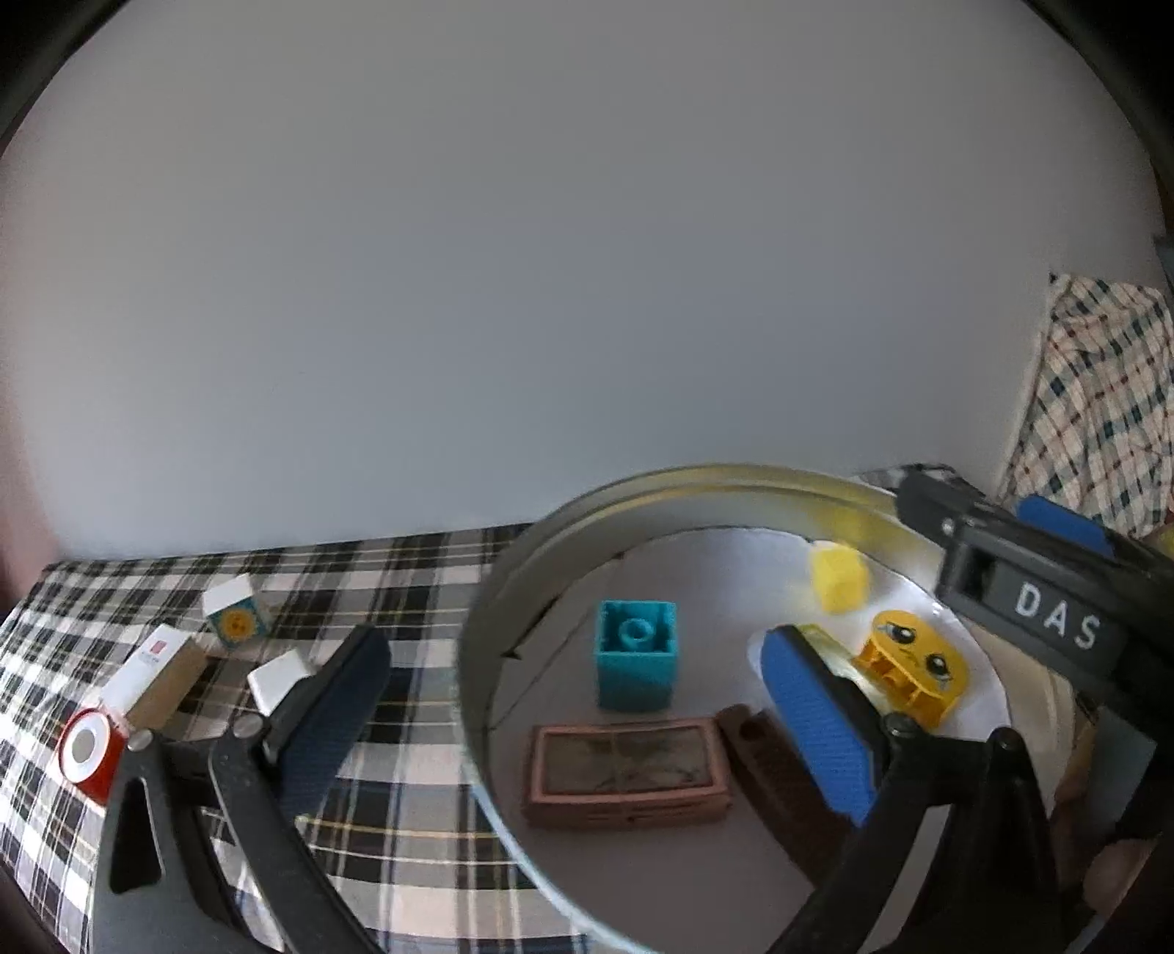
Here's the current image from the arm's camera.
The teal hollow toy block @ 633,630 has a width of 3 cm.
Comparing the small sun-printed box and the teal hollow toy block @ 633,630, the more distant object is the small sun-printed box.
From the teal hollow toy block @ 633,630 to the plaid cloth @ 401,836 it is 13 cm.
